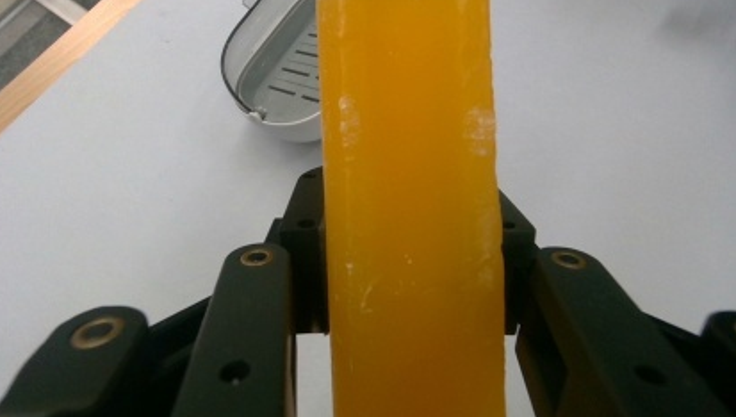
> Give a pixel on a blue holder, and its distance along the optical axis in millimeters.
I don't see a blue holder.
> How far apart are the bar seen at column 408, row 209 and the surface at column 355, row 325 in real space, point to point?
Best guess: 25 millimeters.
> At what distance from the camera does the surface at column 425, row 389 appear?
It's roughly 74 millimeters from the lens.
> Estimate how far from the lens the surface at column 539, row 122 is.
Somewhere near 262 millimeters.
